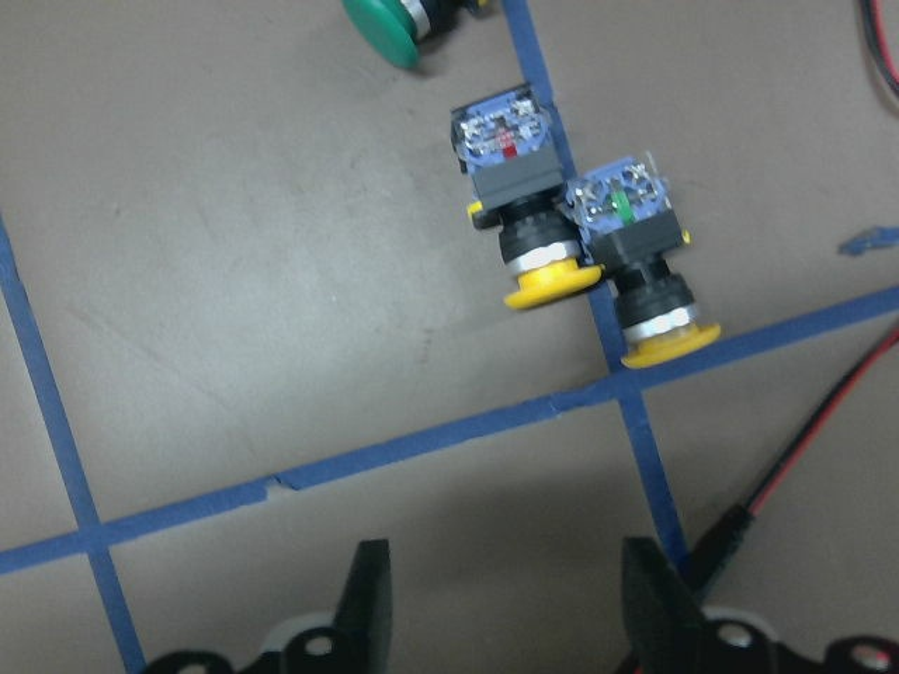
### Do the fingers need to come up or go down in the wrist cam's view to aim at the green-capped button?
up

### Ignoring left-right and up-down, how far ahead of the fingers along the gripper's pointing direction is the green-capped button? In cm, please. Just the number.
9.6

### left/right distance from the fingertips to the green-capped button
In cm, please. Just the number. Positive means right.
-3.8

